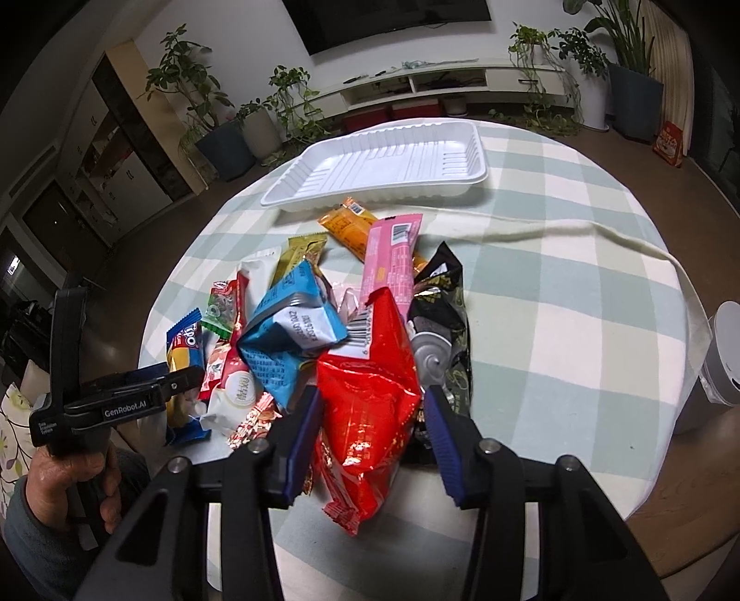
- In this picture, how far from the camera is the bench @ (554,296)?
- The range from the camera to the bench @ (554,296) is 17.2cm.
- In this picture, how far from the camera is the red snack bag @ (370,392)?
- The range from the camera to the red snack bag @ (370,392) is 12.3cm.
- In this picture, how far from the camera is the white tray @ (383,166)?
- The range from the camera to the white tray @ (383,166) is 35.3cm.
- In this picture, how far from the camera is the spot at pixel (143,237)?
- The range from the camera to the spot at pixel (143,237) is 249.3cm.
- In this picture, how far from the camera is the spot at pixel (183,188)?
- The range from the camera to the spot at pixel (183,188) is 233.7cm.
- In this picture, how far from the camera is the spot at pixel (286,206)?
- The range from the camera to the spot at pixel (286,206) is 32.7cm.
